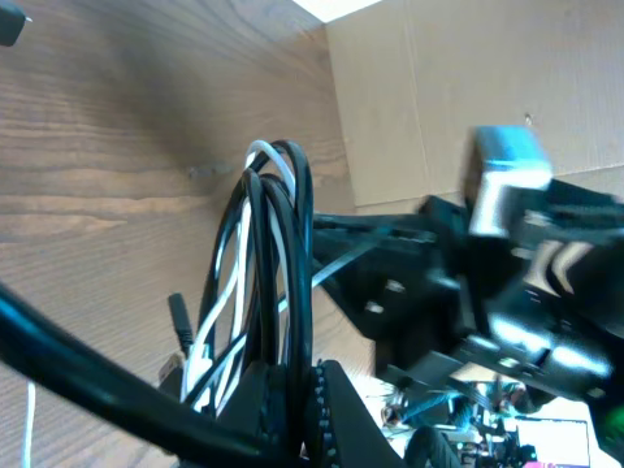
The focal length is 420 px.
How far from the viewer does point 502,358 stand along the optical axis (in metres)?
0.224

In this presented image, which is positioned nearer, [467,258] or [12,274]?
[467,258]

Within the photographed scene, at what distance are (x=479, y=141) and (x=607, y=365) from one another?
0.146 meters

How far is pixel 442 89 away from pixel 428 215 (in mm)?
686

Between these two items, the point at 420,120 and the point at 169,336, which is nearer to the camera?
the point at 169,336

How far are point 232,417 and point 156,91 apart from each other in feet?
1.438

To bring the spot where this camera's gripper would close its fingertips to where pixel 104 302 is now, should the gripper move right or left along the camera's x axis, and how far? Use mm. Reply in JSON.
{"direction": "left", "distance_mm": 173}

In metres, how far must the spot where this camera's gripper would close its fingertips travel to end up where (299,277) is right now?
0.024

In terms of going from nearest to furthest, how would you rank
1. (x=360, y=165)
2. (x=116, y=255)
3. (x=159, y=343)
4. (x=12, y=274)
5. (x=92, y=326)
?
(x=12, y=274) < (x=92, y=326) < (x=116, y=255) < (x=159, y=343) < (x=360, y=165)

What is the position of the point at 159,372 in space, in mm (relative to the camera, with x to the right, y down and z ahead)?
(-147, 133, 398)

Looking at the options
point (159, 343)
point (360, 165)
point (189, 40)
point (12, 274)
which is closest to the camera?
point (12, 274)

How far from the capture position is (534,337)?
223 millimetres

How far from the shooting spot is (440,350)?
20.4cm

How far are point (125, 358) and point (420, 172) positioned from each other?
69.5cm

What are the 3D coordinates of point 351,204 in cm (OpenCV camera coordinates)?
(8.7, -6.5, 95.0)

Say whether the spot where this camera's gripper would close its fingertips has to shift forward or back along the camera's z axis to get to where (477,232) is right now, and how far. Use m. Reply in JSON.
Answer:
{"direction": "forward", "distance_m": 0.101}

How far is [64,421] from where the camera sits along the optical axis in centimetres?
31.0

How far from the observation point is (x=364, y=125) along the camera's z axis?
36.28 inches

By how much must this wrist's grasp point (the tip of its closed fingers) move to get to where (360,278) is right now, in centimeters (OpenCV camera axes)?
(3.0, -1.1, 12.6)

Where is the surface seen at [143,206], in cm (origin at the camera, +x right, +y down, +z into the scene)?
(-16.4, -2.7, 40.5)

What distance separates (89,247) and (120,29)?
219mm

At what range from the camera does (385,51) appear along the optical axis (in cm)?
87.4

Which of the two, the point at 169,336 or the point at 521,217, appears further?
the point at 169,336

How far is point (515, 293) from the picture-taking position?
0.676 feet

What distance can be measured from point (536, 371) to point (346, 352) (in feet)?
2.025

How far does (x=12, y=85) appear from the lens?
0.303 meters

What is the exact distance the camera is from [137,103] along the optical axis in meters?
0.411
